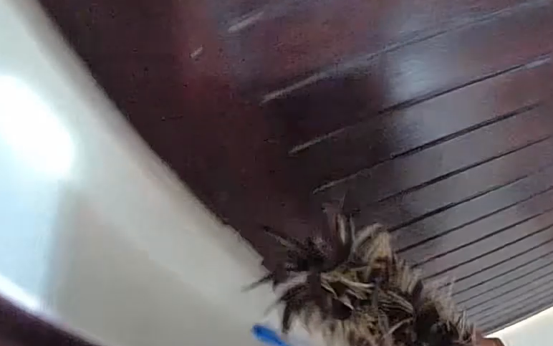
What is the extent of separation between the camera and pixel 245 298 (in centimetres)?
74.3

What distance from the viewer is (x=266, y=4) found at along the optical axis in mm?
354

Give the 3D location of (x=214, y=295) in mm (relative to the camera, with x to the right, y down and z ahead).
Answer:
(-105, 192, 684)

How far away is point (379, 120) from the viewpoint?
0.485m

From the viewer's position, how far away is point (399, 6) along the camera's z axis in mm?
372

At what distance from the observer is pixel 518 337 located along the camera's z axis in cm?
148.3

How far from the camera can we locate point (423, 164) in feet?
1.863

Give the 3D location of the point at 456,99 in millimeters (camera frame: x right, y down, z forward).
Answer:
(205, -87, 475)

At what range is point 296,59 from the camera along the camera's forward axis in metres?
0.401

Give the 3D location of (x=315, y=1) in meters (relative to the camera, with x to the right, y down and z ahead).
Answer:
(0.028, -0.146, 0.356)

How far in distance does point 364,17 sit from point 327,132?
14.5 centimetres

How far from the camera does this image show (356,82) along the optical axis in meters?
0.434

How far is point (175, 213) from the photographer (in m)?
0.522
